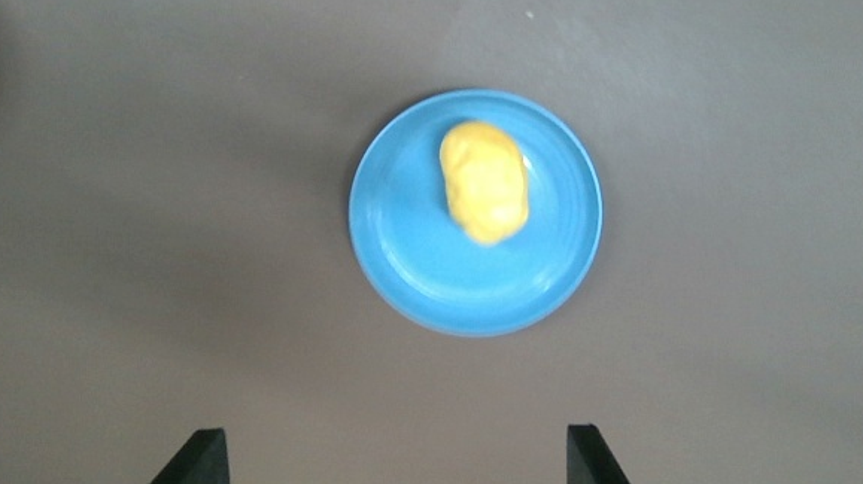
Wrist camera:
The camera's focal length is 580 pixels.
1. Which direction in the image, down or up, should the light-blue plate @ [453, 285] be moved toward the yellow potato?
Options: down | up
up
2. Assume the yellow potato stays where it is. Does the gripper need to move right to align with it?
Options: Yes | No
Yes
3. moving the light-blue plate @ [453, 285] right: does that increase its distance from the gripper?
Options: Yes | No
Yes
